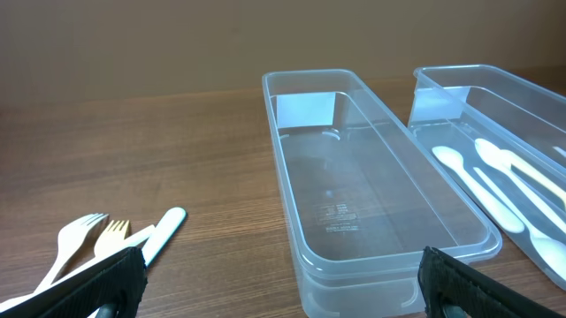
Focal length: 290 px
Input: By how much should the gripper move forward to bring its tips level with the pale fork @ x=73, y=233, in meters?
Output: 0.154 m.
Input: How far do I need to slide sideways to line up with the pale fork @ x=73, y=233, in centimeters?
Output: Left by 21.1 cm.
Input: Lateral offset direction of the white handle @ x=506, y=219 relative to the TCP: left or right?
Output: Right.
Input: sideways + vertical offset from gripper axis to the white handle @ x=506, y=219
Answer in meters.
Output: Right by 0.241 m, then down by 0.120 m.
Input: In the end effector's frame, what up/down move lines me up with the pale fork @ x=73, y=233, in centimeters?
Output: Down by 12.1 cm.
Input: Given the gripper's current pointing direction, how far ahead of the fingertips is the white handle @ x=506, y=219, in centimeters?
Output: 17.7 cm.
